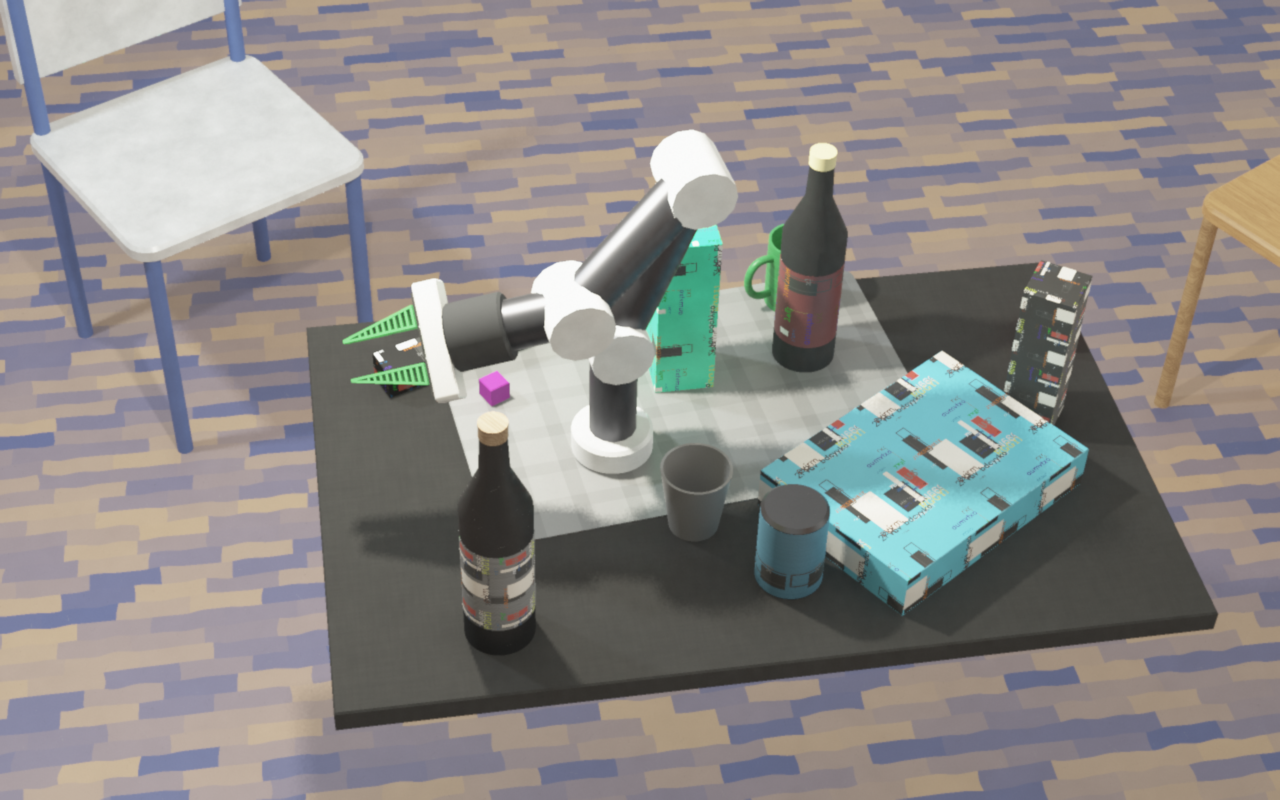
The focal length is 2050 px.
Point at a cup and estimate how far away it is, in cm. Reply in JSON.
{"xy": [695, 489], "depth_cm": 229.0}
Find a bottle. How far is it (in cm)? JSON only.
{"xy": [497, 547], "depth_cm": 203.0}
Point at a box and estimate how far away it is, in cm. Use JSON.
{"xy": [929, 478], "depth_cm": 226.9}
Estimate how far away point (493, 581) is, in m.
2.064
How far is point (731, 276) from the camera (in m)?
3.983
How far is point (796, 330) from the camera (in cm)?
243.2
